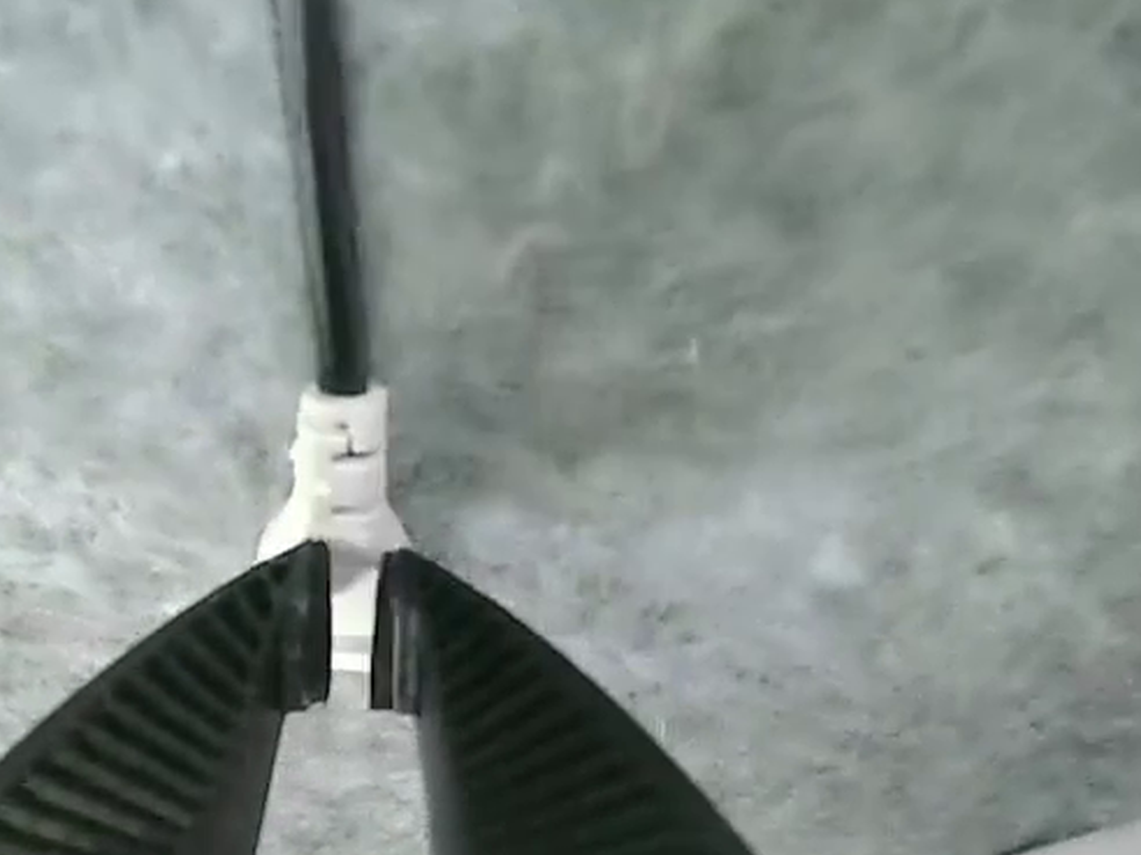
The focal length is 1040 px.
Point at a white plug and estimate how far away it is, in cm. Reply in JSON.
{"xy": [339, 506], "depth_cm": 12.3}
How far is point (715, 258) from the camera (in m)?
0.107
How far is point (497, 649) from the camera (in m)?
0.109
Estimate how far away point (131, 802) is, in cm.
8.7
